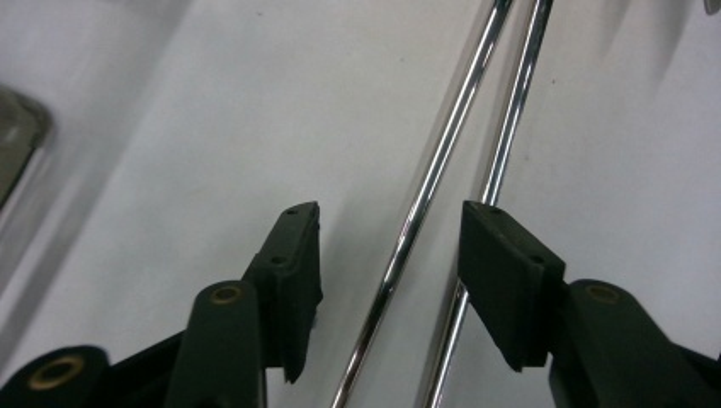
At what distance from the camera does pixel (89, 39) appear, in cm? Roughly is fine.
Pixel (89, 39) sits about 13cm away.

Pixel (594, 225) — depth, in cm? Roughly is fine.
I'd say 13cm.

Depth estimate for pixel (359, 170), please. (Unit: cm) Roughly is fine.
Its depth is about 13cm.

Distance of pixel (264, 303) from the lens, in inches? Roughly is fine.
Somewhere near 3in.

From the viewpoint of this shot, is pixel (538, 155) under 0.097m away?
nope

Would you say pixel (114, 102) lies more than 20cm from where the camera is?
nope

